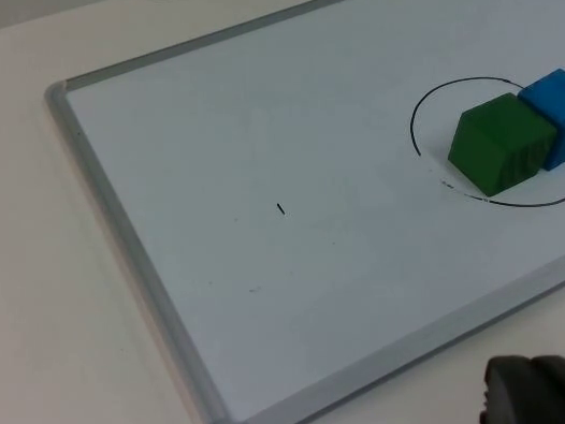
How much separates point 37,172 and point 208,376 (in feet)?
0.800

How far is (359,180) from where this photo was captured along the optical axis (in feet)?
1.727

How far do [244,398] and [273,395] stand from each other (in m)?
0.018

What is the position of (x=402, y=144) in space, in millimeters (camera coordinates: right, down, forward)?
(100, -56, 553)

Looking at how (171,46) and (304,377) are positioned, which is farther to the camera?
(171,46)

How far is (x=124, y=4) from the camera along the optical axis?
28.09 inches

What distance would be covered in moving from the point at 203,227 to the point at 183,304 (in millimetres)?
70

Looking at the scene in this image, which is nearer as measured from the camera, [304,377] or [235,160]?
[304,377]

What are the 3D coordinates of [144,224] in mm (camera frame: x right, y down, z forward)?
(-105, 10, 501)

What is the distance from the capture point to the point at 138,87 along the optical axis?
613 millimetres

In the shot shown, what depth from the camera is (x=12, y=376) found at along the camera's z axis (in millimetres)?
421

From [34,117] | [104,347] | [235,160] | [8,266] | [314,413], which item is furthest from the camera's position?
[34,117]

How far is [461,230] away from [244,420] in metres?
0.213

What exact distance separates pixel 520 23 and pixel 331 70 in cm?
20.1

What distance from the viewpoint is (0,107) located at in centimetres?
60.1

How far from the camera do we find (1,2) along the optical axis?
677 millimetres

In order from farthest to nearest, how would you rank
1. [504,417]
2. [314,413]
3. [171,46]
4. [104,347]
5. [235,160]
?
[171,46] → [235,160] → [104,347] → [314,413] → [504,417]

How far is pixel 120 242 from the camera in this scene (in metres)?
0.491

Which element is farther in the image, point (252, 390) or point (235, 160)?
point (235, 160)

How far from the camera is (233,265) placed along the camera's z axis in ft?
1.554

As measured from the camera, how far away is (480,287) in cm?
45.8

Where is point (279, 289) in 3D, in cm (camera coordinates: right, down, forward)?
(-0.2, 5.4, 45.9)
